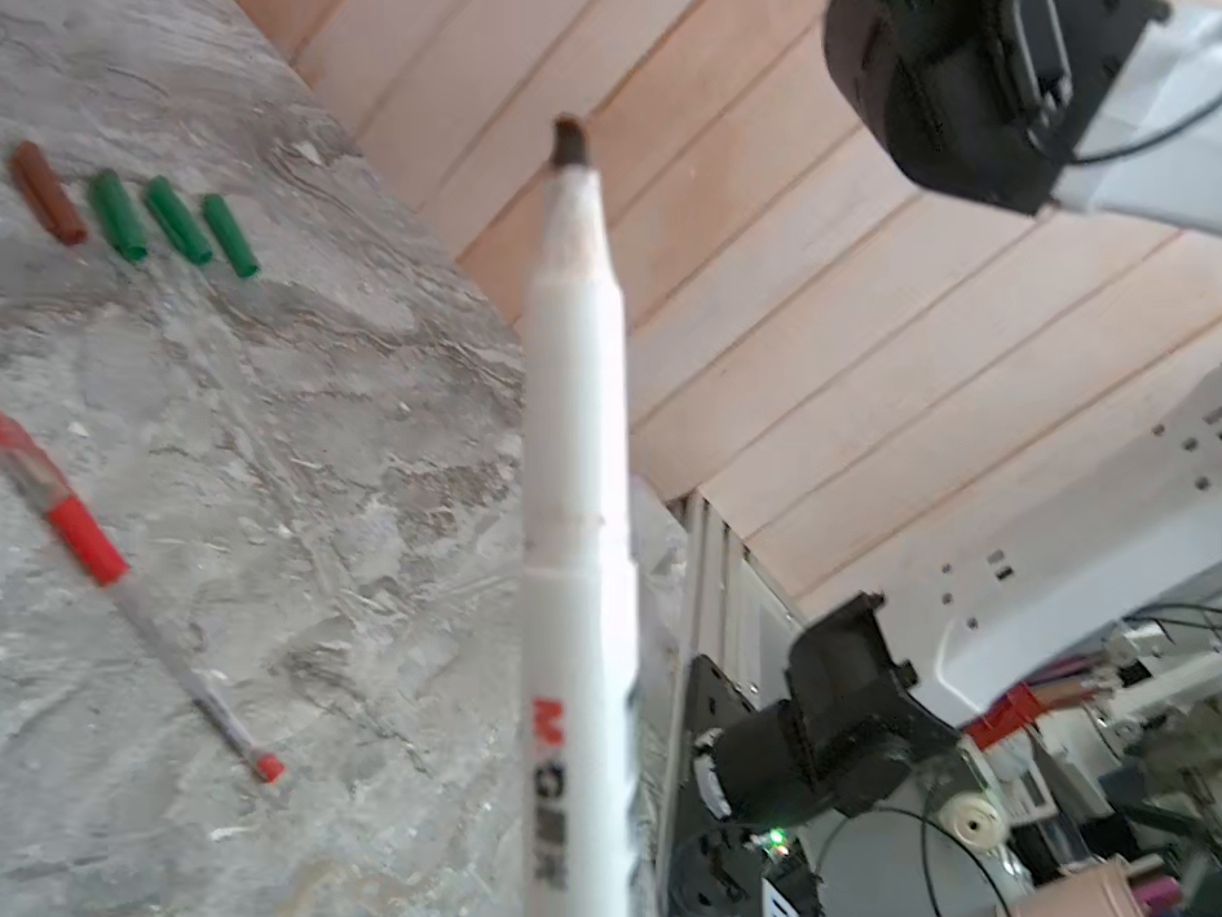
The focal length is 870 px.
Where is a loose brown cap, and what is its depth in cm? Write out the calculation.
Location: (49, 194)
Edge pixels: (15, 147), (78, 246)
Apparent size = sqrt((78 - 15)**2 + (246 - 147)**2) = 117 px
Physical size ~ 4.5 cm
Distance = focal length * physical size / apparent size = 870 * 4.5 / 117 = 33.5 cm
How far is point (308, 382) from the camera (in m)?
0.433
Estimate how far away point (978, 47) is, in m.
0.232
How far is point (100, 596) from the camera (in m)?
0.291
